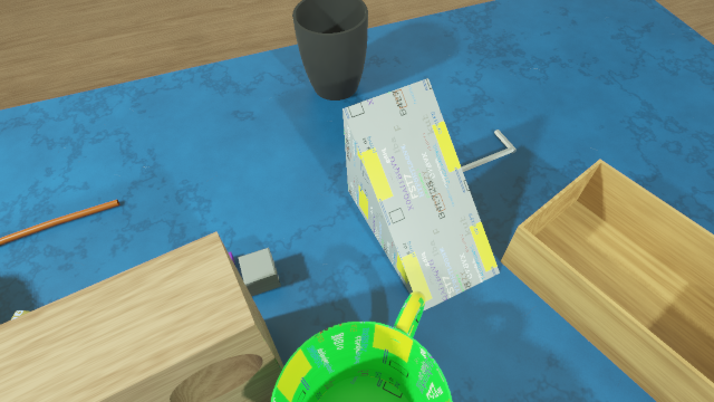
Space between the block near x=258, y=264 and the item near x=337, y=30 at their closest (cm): 18.3
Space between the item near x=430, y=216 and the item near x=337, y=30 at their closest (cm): 9.8
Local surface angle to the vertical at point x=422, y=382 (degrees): 6
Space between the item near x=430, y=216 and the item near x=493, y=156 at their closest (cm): 1.3
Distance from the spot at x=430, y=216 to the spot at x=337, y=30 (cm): 23.7
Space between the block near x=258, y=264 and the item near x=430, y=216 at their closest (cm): 8.3
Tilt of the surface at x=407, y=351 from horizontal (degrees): 84
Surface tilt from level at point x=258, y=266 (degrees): 0
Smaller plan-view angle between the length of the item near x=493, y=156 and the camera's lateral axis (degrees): 25
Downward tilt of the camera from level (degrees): 55
